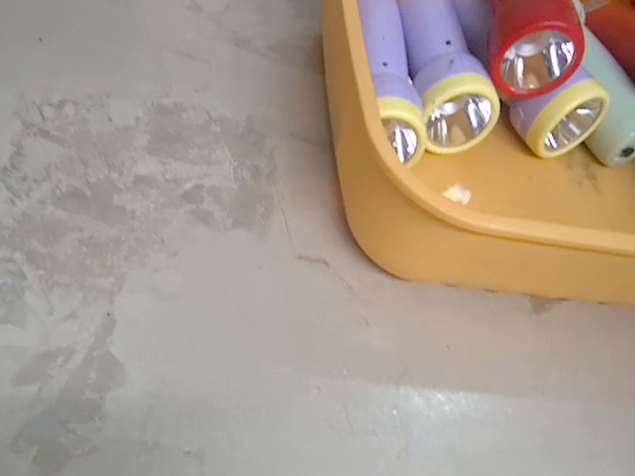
the camera and the point at (26, 355) more than 0.2 meters apart?
A: Yes B: No
A: Yes
I'm checking: the point at (403, 15) further than 0.3 meters from the camera?
A: Yes B: No
A: Yes
I want to know how far the point at (630, 142) is from the camera.
A: 0.73 meters B: 0.40 meters
B: 0.40 meters
Could you estimate how far the point at (203, 235) is from the camera?
A: 0.31 meters B: 0.15 meters C: 0.22 meters D: 0.11 meters
A: 0.31 meters
Please tell me the depth of the point at (604, 438) as seen from the camera.
A: 0.31 meters B: 0.45 meters
A: 0.31 meters
the camera and the point at (303, 357) more than 0.4 meters apart?
A: Yes B: No
B: No
Between the point at (403, 15) and the point at (203, 235), what's the distance?
A: 0.19 meters B: 0.13 meters
A: 0.19 meters
